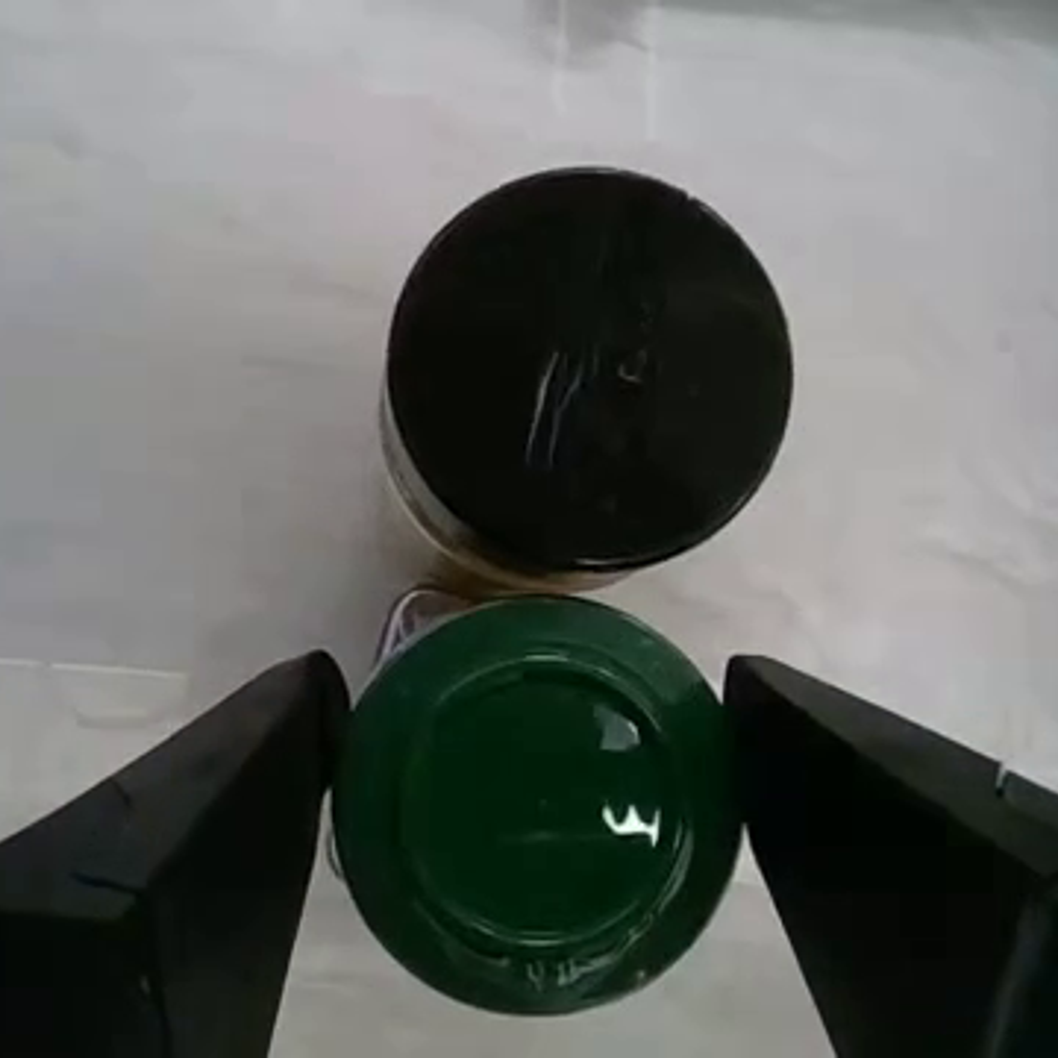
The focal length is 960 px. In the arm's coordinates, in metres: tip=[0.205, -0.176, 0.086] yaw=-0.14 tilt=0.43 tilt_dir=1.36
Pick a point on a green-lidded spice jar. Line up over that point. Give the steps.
Green-lidded spice jar: pixel (533, 789)
Spot straight below the gripper: (539, 692)
Error right in the image: about -0.003 m
Error up in the image: about -0.008 m
Image right, in the arm's axes = (cos(yaw), sin(yaw)) = (cos(-0.14), sin(-0.14)) = (0.990, -0.140)
Image up, in the arm's axes = (-sin(yaw), cos(yaw)) = (0.140, 0.990)
Move = error right * image right + error up * image up = -0.003 * (0.990, -0.140) + (-0.008) * (0.140, 0.990) = (-0.004, -0.007) m
Goal = tip + move = (0.205, -0.176) + (-0.004, -0.007) = (0.201, -0.183) m
Distance to move = sqrt((-0.004)^2 + (-0.007)^2) = 0.008 m
Lined up before moving (within 0.02 m)? 0.008 < 0.02, so yes
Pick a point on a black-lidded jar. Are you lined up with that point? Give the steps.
Black-lidded jar: pixel (586, 368)
Spot straight below the gripper: (539, 692)
Error right in the image: about 0.003 m
Error up in the image: about 0.034 m
Image right, in the arm's axes = (cos(yaw), sin(yaw)) = (cos(-0.14), sin(-0.14)) = (0.990, -0.140)
Image up, in the arm's axes = (-sin(yaw), cos(yaw)) = (0.140, 0.990)
Move = error right * image right + error up * image up = 0.003 * (0.990, -0.140) + 0.034 * (0.140, 0.990) = (0.008, 0.033) m
Goal = tip + move = (0.205, -0.176) + (0.008, 0.033) = (0.213, -0.143) m
Distance to move = sqrt(0.008^2 + 0.033^2) = 0.034 m
Lined up (within 0.02 m)? 0.034 >= 0.02, so no
